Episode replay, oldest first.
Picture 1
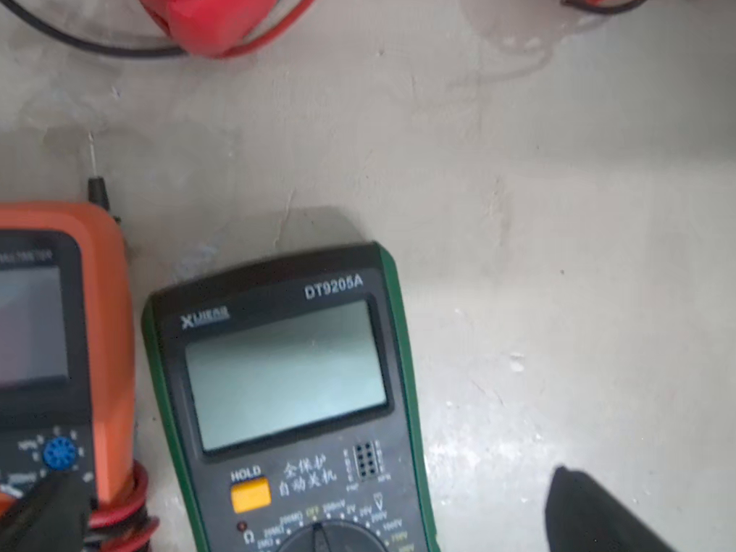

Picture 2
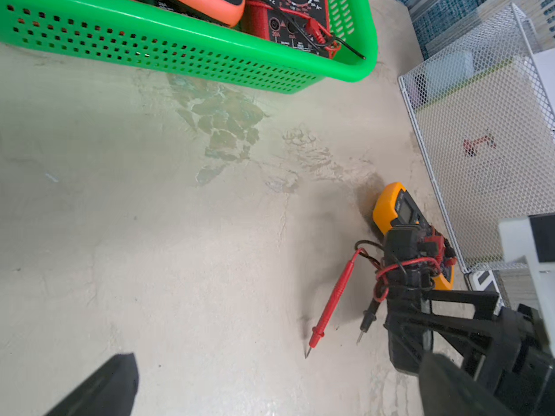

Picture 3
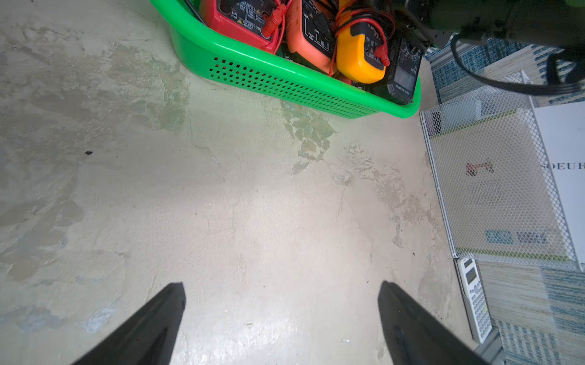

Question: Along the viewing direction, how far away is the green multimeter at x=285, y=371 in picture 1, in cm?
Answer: 15.9

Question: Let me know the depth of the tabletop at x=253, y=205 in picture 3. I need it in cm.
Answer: 24.6

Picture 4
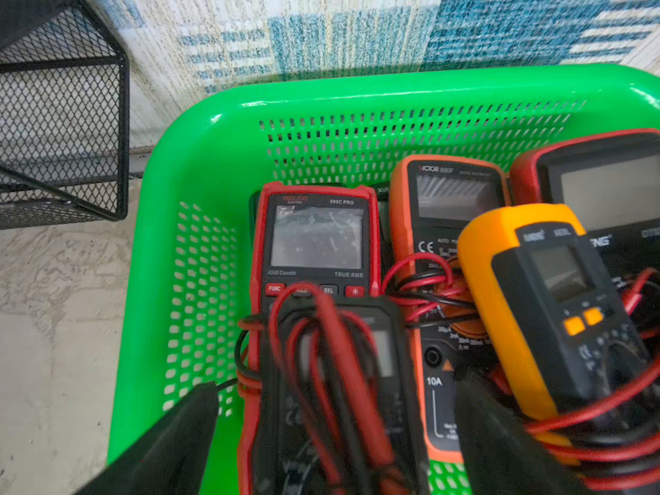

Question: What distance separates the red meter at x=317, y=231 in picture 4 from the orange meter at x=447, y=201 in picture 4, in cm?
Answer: 8.5

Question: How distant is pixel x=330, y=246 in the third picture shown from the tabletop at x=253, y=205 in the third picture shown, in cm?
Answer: 13.0

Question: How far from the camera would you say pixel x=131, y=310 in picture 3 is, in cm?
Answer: 17.3

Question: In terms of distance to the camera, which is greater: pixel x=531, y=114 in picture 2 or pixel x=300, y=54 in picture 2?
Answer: pixel x=531, y=114 in picture 2

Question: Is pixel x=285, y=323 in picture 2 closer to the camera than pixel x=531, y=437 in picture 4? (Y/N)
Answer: N

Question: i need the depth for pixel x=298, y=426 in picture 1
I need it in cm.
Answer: 16.2

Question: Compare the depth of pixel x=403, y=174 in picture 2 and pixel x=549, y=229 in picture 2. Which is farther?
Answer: pixel x=403, y=174 in picture 2

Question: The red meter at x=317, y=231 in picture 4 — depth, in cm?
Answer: 16.6

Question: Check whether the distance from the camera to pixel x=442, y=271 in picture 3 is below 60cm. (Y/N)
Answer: Y

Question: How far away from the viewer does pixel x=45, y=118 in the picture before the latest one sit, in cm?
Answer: 16.8

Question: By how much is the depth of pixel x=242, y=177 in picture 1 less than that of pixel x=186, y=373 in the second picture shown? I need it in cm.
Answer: 5.6

